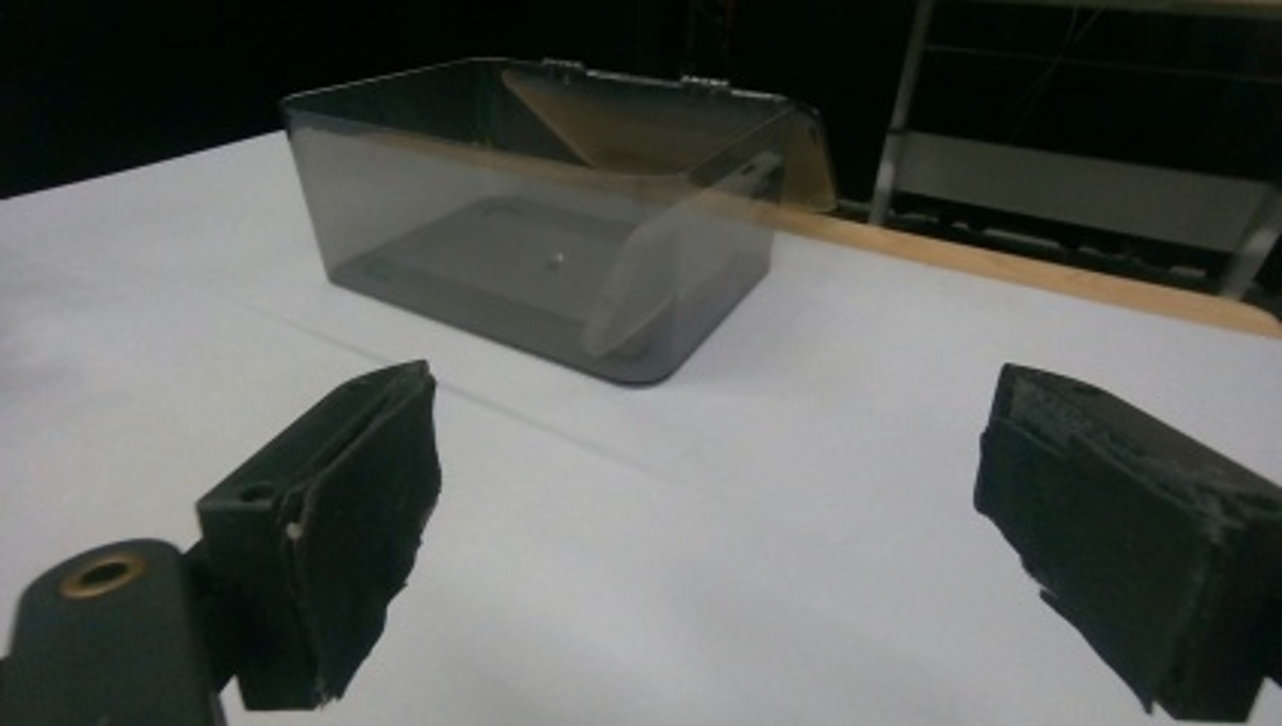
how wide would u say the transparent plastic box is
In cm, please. 24.8 centimetres
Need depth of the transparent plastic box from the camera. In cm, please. 26.1 centimetres
